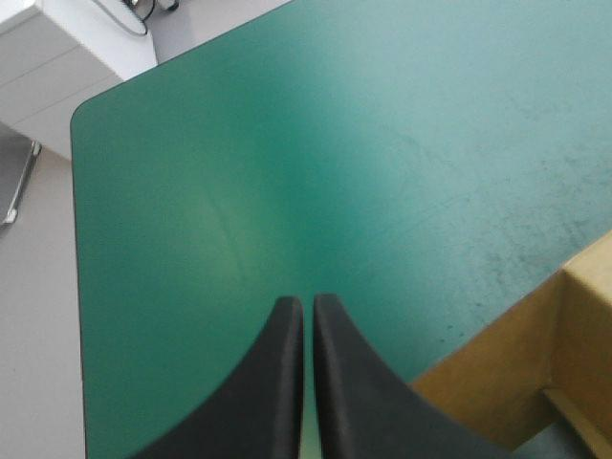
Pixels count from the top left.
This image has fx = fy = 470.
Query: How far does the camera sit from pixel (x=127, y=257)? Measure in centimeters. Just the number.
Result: 52.6
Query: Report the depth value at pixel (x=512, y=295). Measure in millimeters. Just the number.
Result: 379
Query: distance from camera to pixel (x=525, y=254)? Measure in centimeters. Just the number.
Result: 38.7
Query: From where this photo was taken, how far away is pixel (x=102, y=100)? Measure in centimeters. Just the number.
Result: 65.0
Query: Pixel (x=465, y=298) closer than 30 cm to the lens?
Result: no
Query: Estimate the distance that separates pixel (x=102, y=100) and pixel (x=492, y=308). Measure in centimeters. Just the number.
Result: 55.1
